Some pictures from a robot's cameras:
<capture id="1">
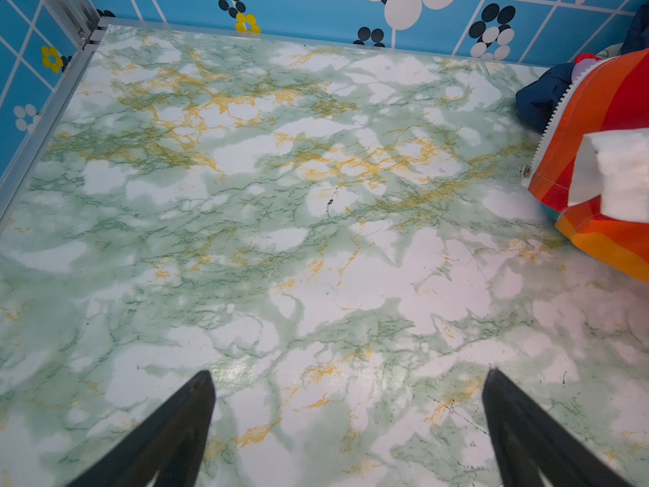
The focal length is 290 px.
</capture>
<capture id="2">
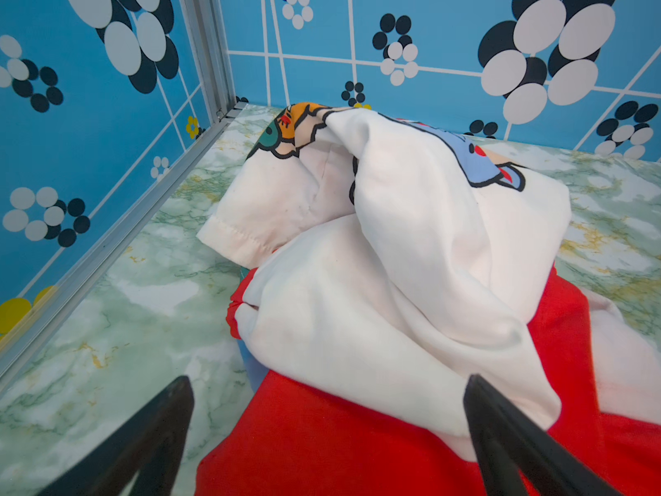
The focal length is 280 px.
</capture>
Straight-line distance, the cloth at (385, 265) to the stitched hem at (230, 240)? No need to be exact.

They're about 0.13 m apart.

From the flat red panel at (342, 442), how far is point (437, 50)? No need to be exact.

approx 0.44 m

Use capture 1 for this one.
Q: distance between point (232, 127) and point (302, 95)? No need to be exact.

I'd say 0.10 m.

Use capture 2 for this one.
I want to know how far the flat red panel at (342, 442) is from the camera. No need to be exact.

The flat red panel at (342, 442) sits about 0.14 m away.

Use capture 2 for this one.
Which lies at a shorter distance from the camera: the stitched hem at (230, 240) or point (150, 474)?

Going with point (150, 474).

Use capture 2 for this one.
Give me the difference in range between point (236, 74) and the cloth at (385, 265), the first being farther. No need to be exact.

Point (236, 74) is 0.30 m farther back.

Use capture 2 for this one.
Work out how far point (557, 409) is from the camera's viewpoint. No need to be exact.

It's roughly 0.13 m from the lens.

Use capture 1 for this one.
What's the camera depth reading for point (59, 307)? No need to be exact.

Its depth is about 0.28 m.

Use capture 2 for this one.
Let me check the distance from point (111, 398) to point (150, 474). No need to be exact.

Best guess: 0.13 m.

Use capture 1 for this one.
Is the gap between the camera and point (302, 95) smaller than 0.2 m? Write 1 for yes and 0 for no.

0

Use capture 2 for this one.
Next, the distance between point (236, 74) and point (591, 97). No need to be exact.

Looks like 0.53 m.

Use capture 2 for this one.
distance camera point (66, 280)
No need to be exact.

It's roughly 0.27 m from the lens.

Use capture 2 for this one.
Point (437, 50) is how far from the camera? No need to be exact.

0.38 m, roughly.

